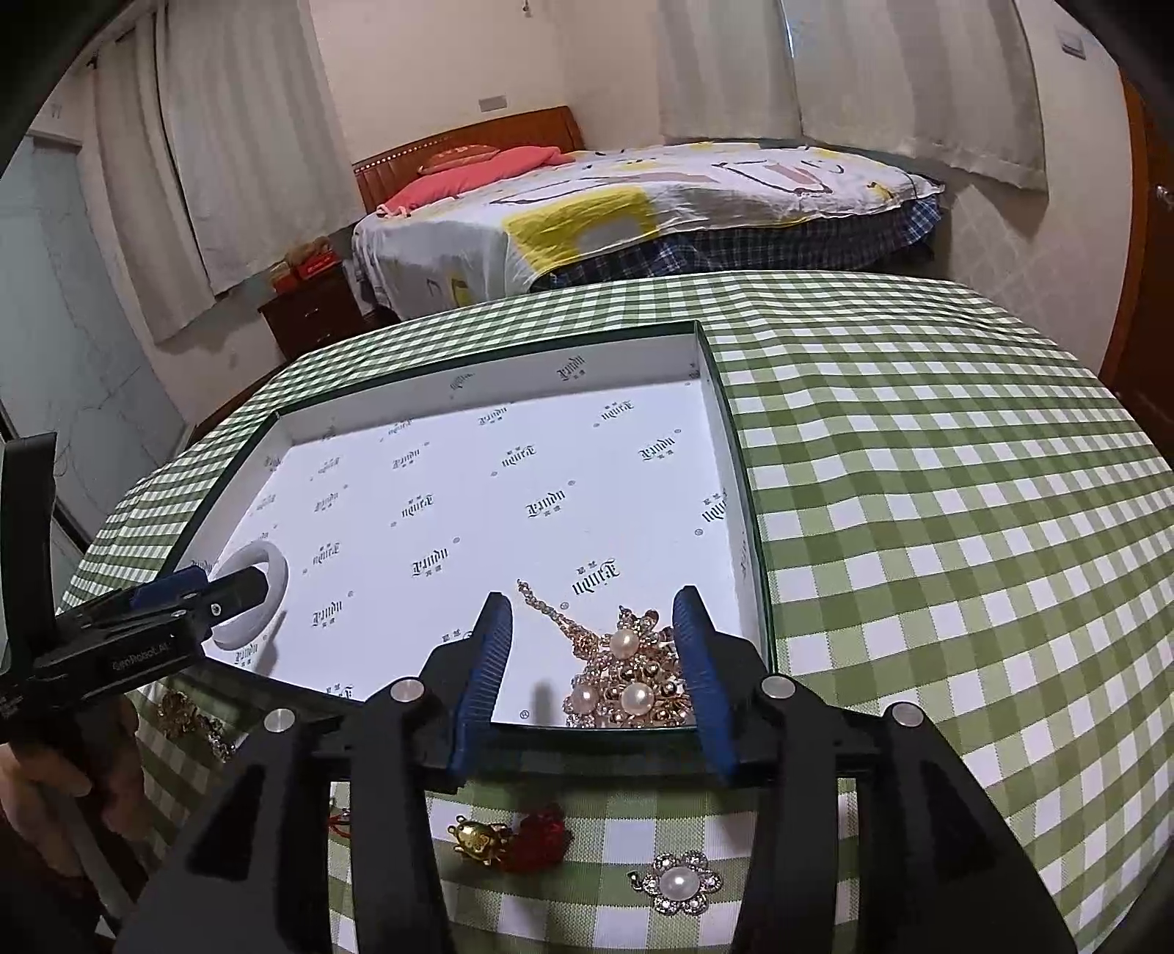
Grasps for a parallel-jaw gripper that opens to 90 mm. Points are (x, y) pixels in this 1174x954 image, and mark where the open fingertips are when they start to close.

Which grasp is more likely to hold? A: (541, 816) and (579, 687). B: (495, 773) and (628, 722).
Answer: A

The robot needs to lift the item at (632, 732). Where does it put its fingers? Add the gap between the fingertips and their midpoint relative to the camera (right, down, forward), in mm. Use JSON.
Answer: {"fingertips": [[575, 793], [585, 710]], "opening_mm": 26, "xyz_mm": [-4, 75, 115]}

